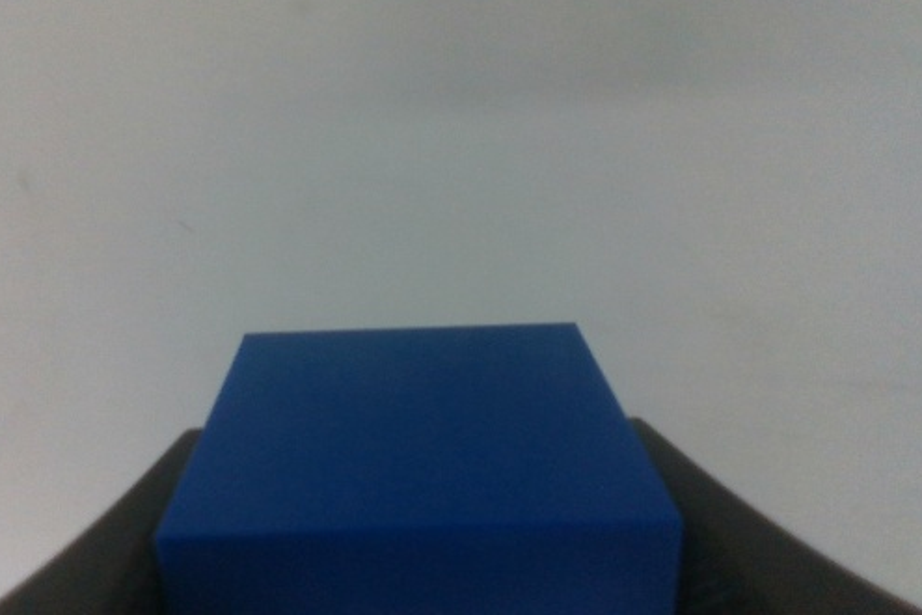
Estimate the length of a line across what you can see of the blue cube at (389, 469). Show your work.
Real span ≈ 5.6 cm
Opposite edges: (187, 469), (652, 469)
Span in the image = 652 − 187 = 465 px
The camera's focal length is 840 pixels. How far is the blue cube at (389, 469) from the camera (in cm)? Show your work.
Distance = focal length × real span ÷ span in the image = 840 × 5.6 ÷ 465 = 10.1 cm
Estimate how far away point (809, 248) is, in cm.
21.5
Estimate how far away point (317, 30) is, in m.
0.19
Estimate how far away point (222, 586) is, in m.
0.09
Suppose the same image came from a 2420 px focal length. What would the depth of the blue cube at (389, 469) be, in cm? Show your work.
Distance = focal length × real span ÷ span in the image = 2420 × 5.6 ÷ 465 = 29.1 cm
